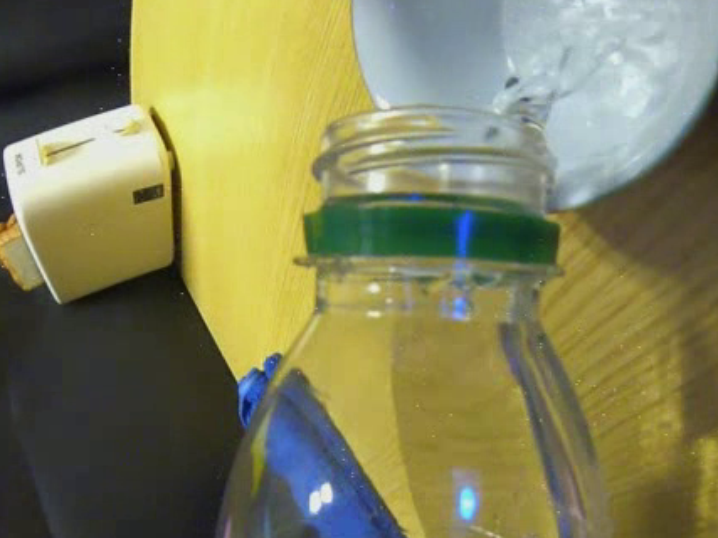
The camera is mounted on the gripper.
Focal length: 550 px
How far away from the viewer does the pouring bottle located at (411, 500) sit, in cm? about 5.8cm
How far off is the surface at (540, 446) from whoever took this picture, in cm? about 6.2cm
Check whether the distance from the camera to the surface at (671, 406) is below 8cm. nope
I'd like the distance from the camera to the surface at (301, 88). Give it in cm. about 23.1cm
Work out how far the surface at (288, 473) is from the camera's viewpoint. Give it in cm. about 6.4cm
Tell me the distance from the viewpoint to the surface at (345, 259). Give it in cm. about 7.3cm
